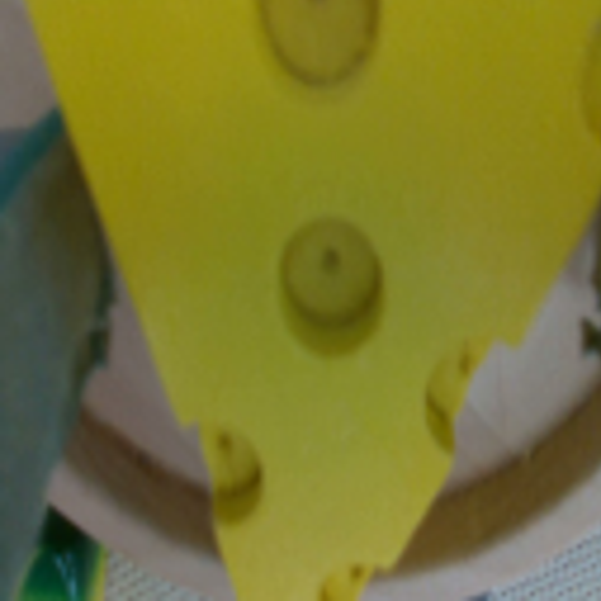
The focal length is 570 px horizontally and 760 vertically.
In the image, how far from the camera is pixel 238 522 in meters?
0.066

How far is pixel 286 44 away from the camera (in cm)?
4.8

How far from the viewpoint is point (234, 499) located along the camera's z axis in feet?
0.215

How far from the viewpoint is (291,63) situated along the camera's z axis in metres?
0.049

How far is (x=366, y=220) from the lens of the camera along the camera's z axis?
0.170 feet

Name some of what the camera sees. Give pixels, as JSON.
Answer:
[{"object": "yellow cheese wedge", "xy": [309, 257]}]

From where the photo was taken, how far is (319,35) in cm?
4.8

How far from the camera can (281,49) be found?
0.048 m

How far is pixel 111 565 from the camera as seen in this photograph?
12.8cm
